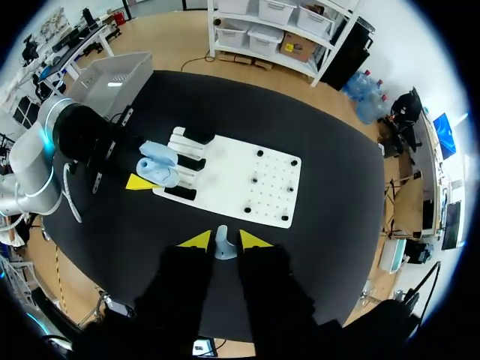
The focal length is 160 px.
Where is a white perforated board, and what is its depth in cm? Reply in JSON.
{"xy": [227, 189], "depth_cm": 31.1}
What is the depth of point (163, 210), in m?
0.30
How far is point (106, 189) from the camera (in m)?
0.30
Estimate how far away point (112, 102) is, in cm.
27.1
